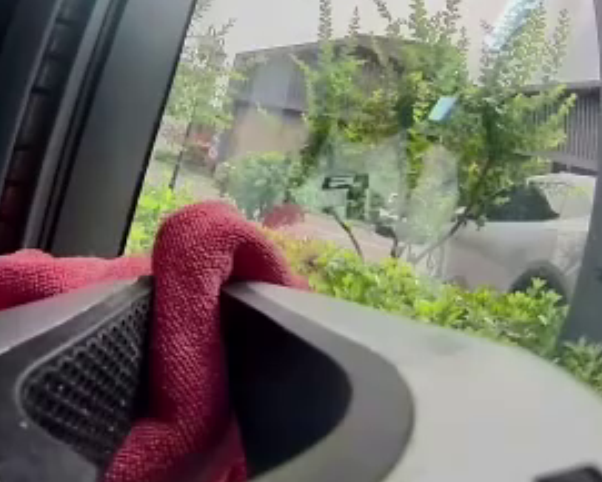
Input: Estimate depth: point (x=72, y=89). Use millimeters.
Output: 96 millimetres from the camera.
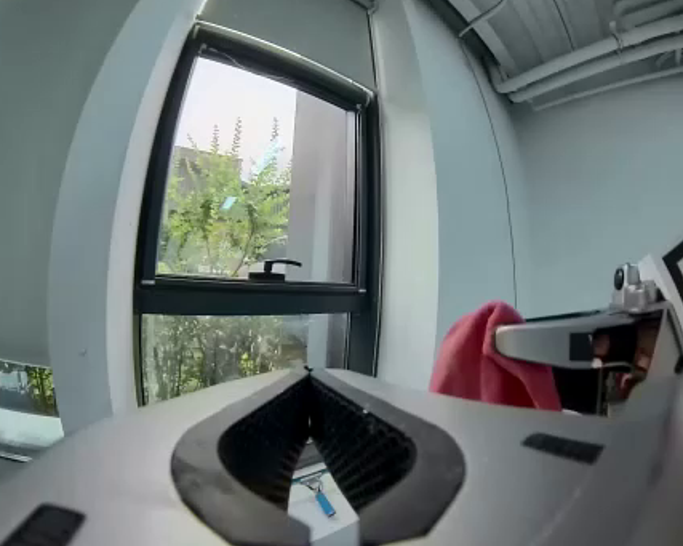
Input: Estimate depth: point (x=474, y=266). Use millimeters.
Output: 856 millimetres from the camera.
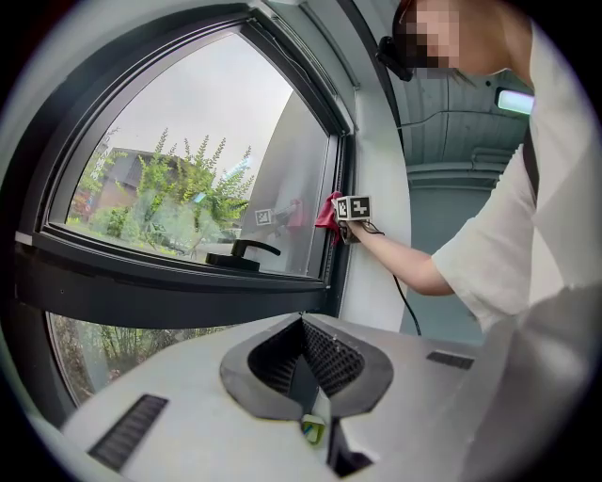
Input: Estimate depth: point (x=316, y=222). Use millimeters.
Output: 541 millimetres from the camera.
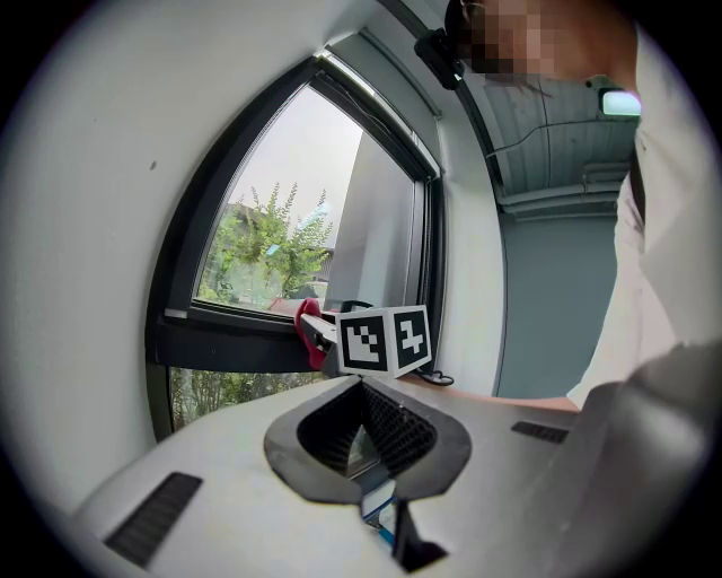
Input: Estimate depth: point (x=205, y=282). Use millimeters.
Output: 250 millimetres from the camera.
